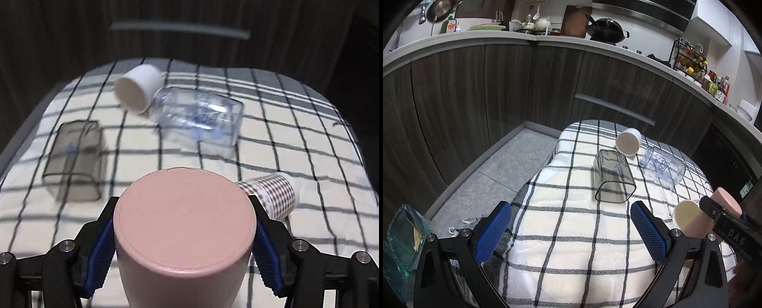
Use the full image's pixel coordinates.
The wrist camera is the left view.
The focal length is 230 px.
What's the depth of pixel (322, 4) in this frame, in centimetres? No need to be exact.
64 cm
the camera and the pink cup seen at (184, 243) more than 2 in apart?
Yes
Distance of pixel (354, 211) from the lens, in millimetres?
265 mm
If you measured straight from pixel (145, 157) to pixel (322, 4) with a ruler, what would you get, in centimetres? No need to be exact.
89 cm
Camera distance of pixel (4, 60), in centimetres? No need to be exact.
67 cm
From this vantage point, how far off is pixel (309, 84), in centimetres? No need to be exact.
93 cm
